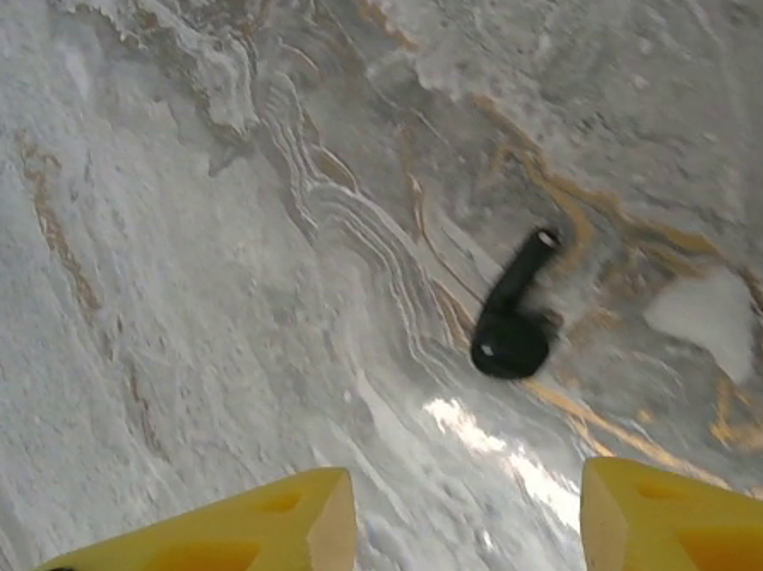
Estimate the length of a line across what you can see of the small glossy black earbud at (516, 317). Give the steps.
Real size ≈ 3.2 cm
Edge pixels: (503, 379), (537, 229)
Size in pixels = √((537 - 503)² + (379 - 229)²) = 154 px
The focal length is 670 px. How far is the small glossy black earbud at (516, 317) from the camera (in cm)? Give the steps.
Depth = focal length × real size / size in pixels = 670 × 3.2 / 154 = 13.9 cm
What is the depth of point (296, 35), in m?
0.170
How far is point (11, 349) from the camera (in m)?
0.237
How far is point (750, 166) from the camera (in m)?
0.123
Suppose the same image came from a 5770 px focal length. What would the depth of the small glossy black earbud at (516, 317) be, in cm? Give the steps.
Depth = focal length × real size / size in pixels = 5770 × 3.2 / 154 = 119.9 cm
